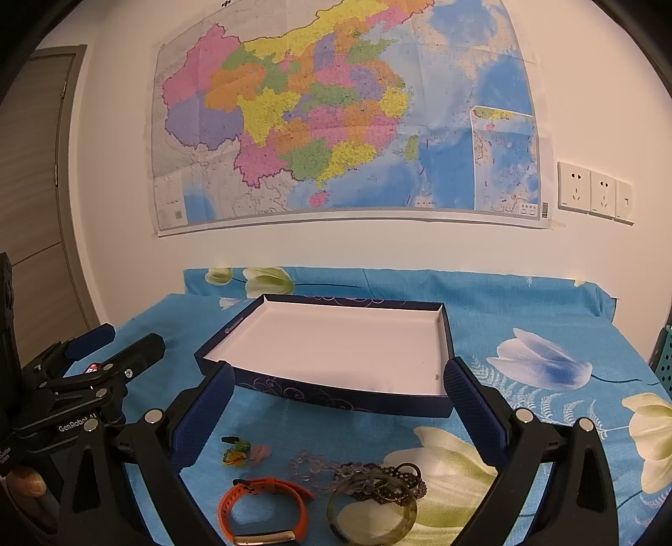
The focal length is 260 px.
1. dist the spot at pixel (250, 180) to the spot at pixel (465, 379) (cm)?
approx. 51.0cm
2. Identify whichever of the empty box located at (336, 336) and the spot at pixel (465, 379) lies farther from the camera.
the empty box located at (336, 336)
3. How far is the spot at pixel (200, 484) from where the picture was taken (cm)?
approx. 14.9cm
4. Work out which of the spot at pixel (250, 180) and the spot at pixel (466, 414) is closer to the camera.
the spot at pixel (466, 414)
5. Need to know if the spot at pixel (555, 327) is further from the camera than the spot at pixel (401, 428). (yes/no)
yes
